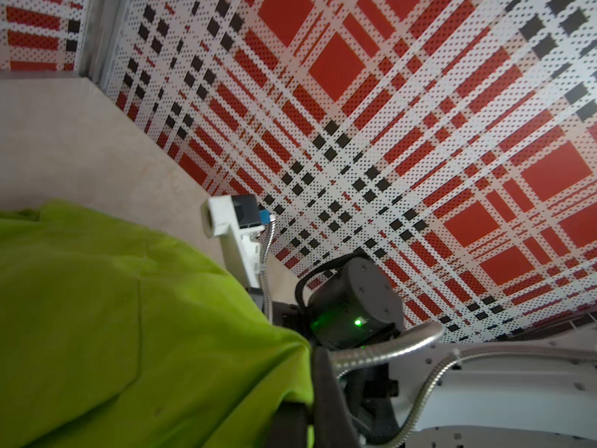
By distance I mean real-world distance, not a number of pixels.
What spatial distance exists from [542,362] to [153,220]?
509mm

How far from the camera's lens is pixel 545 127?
0.366 m

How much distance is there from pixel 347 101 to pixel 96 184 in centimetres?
41.9

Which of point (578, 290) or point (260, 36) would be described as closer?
point (260, 36)

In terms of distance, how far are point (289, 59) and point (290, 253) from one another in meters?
0.380

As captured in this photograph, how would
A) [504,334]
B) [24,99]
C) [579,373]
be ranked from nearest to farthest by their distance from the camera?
1. [579,373]
2. [24,99]
3. [504,334]

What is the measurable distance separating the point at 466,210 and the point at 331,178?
0.849 ft

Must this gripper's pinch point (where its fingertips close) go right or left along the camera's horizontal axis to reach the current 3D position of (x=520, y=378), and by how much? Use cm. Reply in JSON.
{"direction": "right", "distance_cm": 18.1}

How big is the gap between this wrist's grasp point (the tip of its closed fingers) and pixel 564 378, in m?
0.241

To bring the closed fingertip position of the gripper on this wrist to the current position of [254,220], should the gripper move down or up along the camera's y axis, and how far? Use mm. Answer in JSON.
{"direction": "up", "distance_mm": 53}

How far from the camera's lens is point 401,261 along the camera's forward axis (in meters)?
0.542

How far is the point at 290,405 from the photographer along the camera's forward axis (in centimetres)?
6.7

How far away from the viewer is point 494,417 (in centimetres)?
20.1

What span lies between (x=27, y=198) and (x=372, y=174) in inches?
19.96

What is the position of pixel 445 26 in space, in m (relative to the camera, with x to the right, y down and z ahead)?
(0.213, -0.266, 0.349)

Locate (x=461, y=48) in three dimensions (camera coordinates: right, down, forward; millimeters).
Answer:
(240, -240, 355)

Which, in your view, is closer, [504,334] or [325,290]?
[325,290]

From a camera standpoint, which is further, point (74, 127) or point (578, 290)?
point (578, 290)

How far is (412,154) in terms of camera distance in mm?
438

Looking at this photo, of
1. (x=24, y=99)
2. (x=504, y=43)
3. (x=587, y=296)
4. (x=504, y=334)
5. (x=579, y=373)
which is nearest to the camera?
(x=579, y=373)

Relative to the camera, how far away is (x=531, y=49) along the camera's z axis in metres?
0.334

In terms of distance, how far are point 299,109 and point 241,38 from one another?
0.146 metres

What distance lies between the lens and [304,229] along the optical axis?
0.574 metres

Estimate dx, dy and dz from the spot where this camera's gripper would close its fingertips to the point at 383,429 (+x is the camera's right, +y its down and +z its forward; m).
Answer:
(0.070, 0.115, 0.120)

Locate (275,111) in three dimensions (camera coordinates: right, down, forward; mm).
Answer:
(-41, -198, 473)

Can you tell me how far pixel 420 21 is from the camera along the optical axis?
0.355m

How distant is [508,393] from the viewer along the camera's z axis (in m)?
0.197
